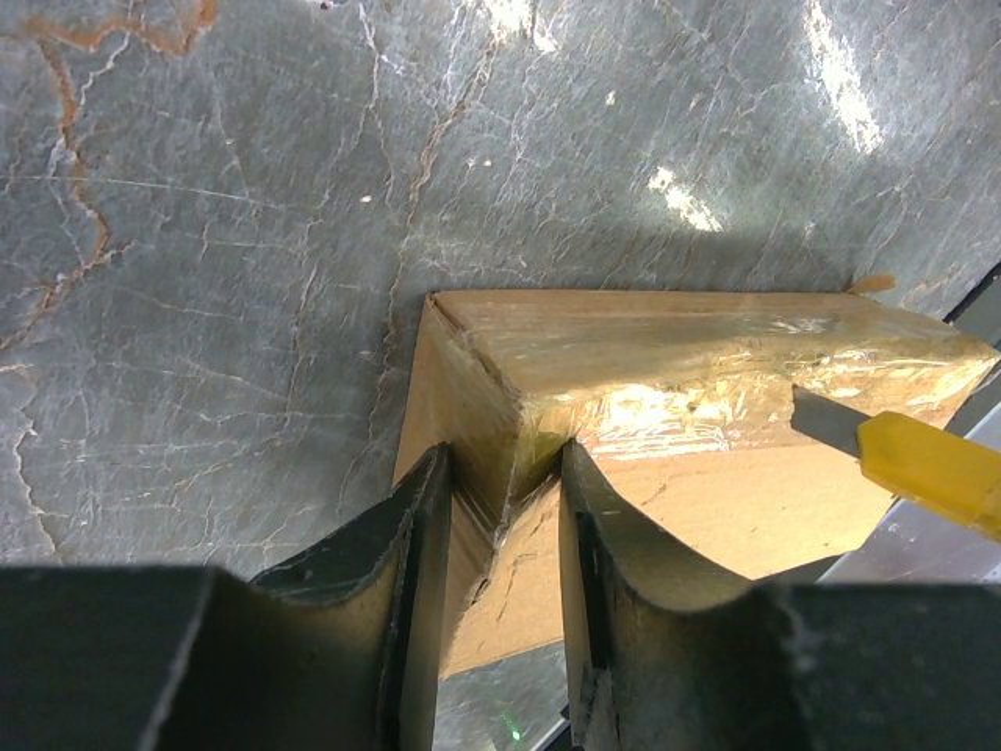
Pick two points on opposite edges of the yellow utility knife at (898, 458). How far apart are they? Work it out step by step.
Physical size ≈ 1.6 cm
Edge pixels: (885, 488), (915, 421)
Apparent size = √((915 − 885)² + (488 − 421)²) = 73 px
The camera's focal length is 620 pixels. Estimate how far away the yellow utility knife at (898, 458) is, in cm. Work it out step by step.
Distance = focal length × physical size / apparent size = 620 × 1.6 / 73 = 13.6 cm
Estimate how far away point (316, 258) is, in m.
0.14
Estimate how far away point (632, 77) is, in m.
0.14
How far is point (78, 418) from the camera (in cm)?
13.2
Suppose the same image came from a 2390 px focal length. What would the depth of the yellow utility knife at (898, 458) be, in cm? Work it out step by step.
Distance = focal length × physical size / apparent size = 2390 × 1.6 / 73 = 52.4 cm
